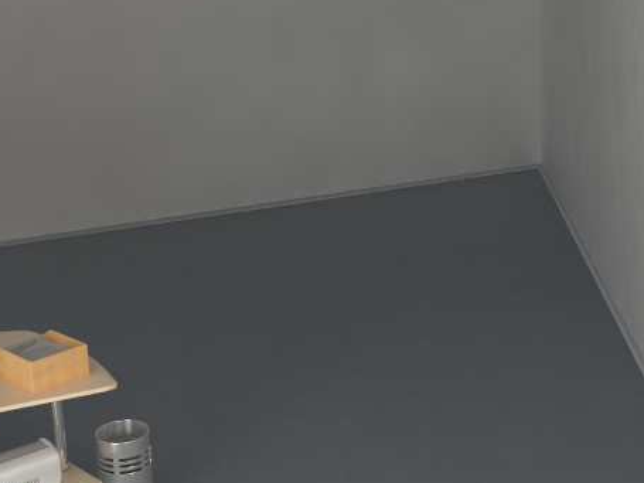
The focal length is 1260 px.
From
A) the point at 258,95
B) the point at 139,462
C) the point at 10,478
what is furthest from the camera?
the point at 258,95

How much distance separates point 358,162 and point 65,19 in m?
2.52

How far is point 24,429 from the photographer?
5.78 m

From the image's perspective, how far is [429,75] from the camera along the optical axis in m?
9.75

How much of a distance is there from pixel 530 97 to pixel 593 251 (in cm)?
274

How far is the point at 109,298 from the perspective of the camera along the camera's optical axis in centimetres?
753

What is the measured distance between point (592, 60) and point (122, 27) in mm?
3254

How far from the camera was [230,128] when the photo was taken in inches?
361

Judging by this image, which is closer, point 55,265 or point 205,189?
point 55,265

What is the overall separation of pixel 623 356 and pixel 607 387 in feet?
1.36

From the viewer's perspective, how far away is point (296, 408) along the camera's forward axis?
19.3 feet

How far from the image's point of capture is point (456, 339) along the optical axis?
6673mm

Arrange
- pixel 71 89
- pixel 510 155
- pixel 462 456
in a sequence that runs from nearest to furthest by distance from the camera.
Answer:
pixel 462 456, pixel 71 89, pixel 510 155

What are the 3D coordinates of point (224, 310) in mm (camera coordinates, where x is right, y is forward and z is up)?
(-560, 7238, -395)

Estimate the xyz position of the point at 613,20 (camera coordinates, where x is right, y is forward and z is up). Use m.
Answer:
(1.59, 6.77, 1.20)

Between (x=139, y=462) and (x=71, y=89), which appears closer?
(x=139, y=462)

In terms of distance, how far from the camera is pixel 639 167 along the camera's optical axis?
20.3 feet

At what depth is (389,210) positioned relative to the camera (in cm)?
923

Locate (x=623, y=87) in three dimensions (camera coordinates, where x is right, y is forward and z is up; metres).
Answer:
(1.58, 6.54, 0.81)

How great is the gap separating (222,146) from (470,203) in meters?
1.88

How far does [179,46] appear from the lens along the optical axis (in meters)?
8.87

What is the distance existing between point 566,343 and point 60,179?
3.92 meters

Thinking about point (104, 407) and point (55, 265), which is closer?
point (104, 407)
